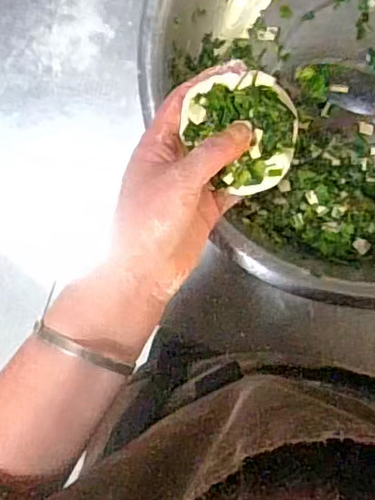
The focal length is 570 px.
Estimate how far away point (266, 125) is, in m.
0.337
